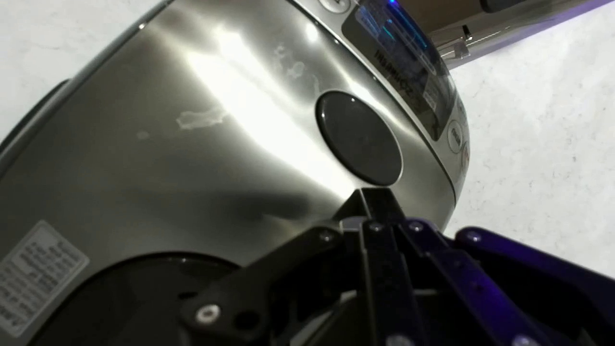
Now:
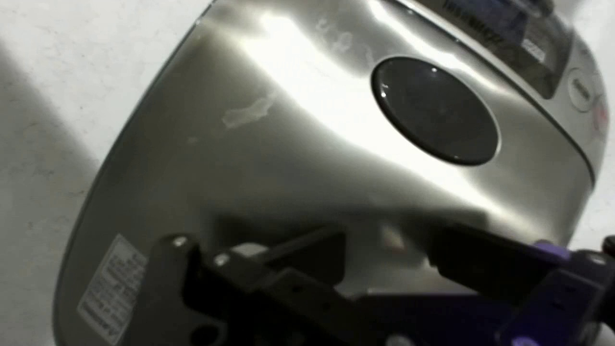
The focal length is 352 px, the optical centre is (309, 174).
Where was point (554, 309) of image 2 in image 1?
on the gripper
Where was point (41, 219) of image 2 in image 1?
out of view
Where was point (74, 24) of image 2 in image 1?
out of view
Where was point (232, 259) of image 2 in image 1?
on the gripper
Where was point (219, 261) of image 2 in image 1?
on the gripper
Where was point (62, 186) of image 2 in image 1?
out of view
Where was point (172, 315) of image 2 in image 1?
on the gripper
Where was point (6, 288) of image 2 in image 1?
out of view
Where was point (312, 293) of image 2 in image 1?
on the gripper
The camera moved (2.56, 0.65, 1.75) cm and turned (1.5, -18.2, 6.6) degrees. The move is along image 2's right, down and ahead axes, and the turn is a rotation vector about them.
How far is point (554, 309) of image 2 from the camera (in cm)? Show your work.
Same point in image 1: it moves with the camera, so can't triangulate
Depth by eye: about 8.1 cm
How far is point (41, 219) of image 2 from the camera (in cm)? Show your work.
Same point in image 1: out of view, so can't triangulate
Depth by eye: about 36.9 cm
